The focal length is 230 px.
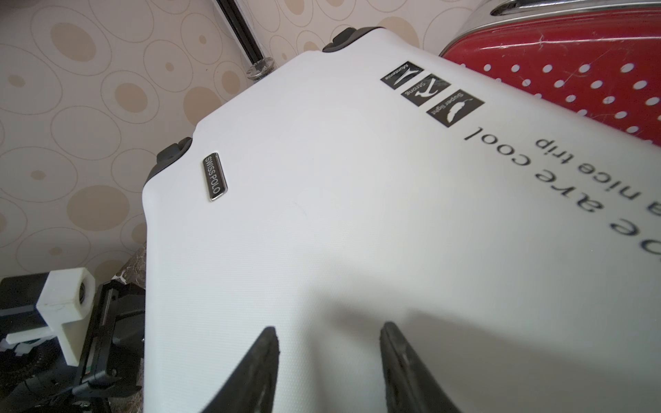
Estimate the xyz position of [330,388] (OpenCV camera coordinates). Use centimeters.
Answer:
(0.0, 8.0, 10.8)

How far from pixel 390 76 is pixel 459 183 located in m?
0.11

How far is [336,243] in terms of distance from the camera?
0.13 meters

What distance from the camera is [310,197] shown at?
0.15 meters

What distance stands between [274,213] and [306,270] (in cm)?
4.5

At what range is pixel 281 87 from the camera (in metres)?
0.24

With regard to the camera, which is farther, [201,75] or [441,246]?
[201,75]

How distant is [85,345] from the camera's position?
21.7 cm

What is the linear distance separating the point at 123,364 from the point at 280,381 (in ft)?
0.70

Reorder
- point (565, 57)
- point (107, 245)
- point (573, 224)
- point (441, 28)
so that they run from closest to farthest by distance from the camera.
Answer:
point (573, 224)
point (565, 57)
point (441, 28)
point (107, 245)

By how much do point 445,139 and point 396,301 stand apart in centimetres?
9.3

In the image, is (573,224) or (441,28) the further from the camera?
(441,28)

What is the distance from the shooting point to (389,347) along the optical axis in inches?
3.16

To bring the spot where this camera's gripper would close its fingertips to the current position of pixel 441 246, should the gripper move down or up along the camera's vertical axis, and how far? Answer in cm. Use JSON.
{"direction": "up", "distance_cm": 3.2}

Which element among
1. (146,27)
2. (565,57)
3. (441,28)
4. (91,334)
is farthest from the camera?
(146,27)

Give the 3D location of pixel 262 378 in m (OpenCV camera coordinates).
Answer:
(-0.021, 0.051, 0.073)

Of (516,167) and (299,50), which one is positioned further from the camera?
(299,50)

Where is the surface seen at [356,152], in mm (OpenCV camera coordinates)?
(18, -32, 156)

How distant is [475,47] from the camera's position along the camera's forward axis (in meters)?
0.23

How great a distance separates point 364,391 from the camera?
0.10 m

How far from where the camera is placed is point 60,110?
0.45 meters

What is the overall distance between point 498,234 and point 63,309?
0.29 metres

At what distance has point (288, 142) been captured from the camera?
0.19 metres

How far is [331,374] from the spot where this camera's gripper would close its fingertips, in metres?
0.03

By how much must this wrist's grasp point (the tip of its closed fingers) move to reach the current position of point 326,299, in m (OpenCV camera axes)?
(-0.002, -0.005, 0.025)

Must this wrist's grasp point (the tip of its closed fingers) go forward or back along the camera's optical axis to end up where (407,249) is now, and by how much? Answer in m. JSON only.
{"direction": "forward", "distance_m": 0.021}

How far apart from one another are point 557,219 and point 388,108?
0.372 ft
